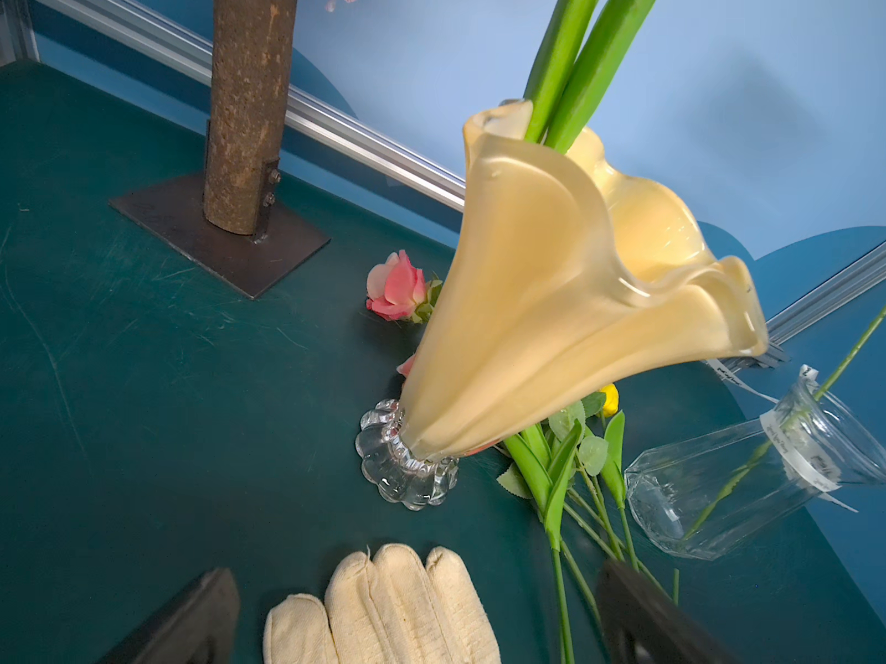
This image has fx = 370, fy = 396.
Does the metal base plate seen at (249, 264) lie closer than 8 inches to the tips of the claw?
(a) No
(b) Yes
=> a
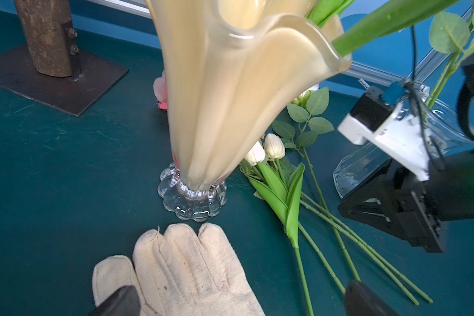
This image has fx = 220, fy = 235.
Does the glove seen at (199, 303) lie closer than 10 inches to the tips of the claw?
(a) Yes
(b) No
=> a
